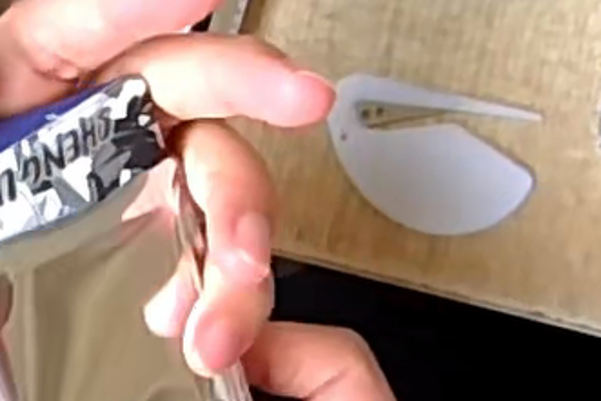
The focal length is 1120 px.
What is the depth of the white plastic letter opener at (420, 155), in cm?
36.5
